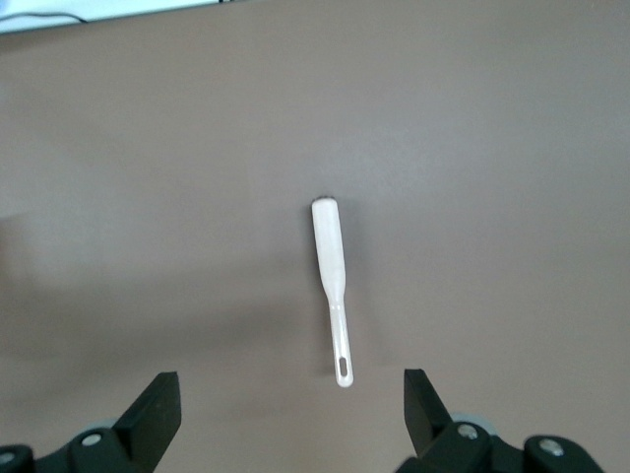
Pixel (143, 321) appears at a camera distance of 0.626 metres.
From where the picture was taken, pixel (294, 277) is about 0.616 metres away.
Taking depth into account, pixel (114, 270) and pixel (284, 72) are 0.421 metres apart.
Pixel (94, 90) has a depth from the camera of 0.598 metres.
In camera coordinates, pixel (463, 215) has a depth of 0.603 metres.
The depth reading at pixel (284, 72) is 0.590 metres.
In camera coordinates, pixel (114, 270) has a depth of 0.622 metres.
